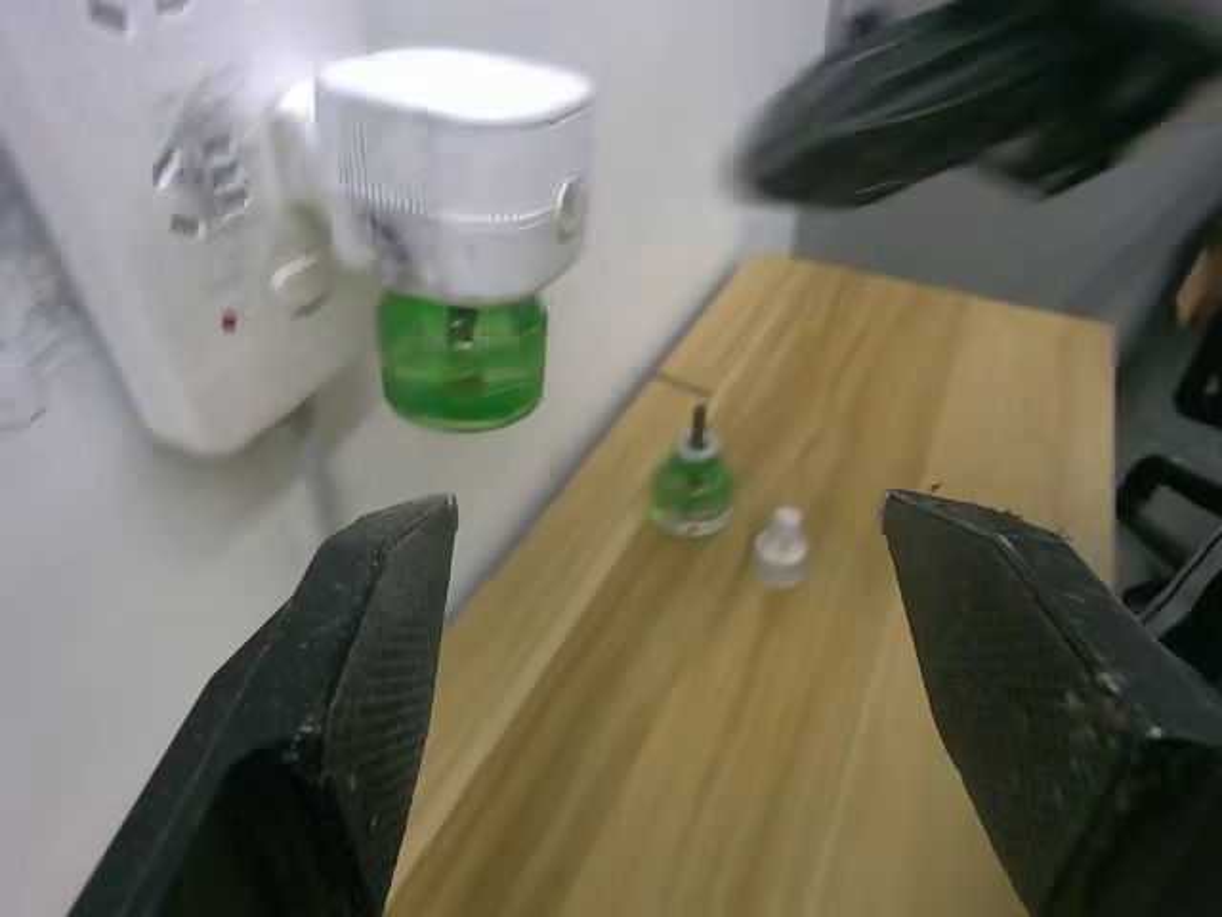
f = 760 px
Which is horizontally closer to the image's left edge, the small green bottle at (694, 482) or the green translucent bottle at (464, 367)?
the green translucent bottle
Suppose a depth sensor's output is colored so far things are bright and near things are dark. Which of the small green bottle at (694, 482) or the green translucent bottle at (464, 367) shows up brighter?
the small green bottle
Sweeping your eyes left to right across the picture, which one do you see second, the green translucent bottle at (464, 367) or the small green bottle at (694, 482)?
the small green bottle
